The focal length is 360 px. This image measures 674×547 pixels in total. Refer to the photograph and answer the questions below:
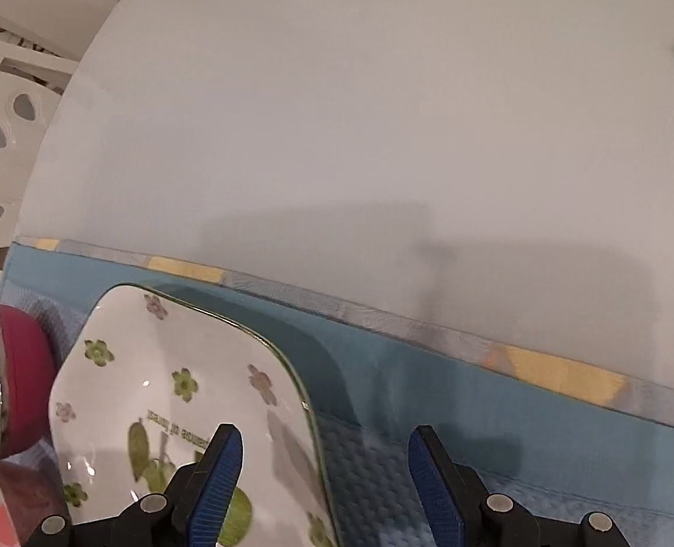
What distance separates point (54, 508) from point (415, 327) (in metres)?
0.311

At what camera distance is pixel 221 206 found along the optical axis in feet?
0.593

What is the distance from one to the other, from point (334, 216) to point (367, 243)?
0.065 feet

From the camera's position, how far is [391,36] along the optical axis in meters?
0.170

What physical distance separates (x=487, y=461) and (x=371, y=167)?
0.422 feet

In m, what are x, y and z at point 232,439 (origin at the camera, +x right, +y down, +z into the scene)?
(-0.031, 0.048, 0.095)

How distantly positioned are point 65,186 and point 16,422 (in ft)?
0.707

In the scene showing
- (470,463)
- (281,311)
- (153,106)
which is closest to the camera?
(470,463)

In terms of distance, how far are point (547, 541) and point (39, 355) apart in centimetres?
28.1

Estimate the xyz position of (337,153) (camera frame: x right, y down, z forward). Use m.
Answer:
(0.001, -0.057, 0.164)

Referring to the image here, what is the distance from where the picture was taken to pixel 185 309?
0.467 ft

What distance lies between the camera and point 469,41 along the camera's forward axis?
0.506 ft

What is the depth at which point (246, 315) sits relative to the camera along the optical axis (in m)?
0.154

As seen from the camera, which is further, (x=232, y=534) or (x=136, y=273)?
(x=136, y=273)

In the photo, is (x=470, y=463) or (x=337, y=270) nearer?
(x=470, y=463)

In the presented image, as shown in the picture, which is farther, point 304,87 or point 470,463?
point 304,87

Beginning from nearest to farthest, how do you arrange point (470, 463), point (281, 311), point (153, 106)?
point (470, 463), point (281, 311), point (153, 106)

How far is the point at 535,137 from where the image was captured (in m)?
0.135

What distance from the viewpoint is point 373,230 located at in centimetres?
15.0

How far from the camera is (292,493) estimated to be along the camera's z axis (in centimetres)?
12.3

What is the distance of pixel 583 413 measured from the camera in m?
0.101

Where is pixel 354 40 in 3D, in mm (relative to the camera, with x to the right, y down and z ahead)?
(12, -136, 178)

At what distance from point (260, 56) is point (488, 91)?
0.458ft
